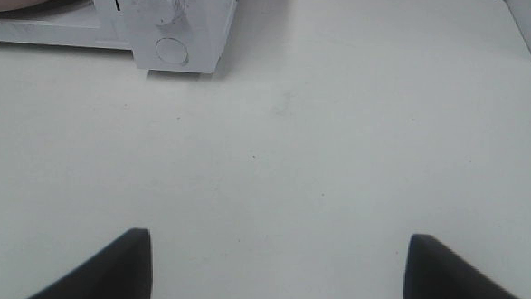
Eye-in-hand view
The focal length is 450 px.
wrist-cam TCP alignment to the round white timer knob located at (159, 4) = 11.4 cm to the left / 4.3 cm up
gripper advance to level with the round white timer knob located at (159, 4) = 36.8 cm
